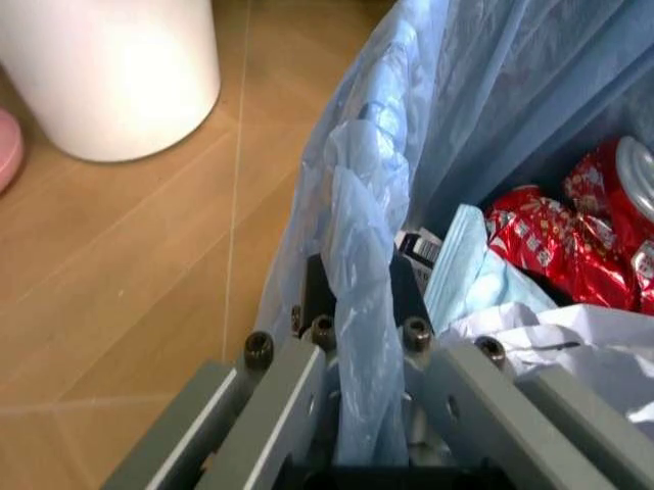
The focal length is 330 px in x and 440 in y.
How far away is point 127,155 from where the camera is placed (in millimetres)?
557

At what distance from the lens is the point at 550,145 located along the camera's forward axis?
0.196 meters

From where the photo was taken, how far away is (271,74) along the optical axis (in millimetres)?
722

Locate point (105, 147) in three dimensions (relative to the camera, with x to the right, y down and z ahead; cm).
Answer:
(-36.2, -12.7, 54.2)

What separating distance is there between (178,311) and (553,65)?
45.7 cm

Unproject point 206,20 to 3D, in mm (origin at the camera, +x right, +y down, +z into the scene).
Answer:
(-204, -299, 571)

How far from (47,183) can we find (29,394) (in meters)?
0.278

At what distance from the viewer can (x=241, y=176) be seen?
0.581 metres

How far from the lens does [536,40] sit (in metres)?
0.169

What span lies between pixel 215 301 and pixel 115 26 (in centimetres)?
31.3

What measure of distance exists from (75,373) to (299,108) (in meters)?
0.501

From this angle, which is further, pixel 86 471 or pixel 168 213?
pixel 168 213

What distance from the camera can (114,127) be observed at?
524 mm

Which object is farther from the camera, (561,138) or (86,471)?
(86,471)

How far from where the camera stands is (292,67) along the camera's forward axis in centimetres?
73.8

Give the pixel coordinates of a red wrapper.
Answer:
(552,251)

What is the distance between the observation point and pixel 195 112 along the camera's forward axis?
1.972ft

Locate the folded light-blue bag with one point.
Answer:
[358,255]

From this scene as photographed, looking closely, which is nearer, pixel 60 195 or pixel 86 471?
pixel 86 471
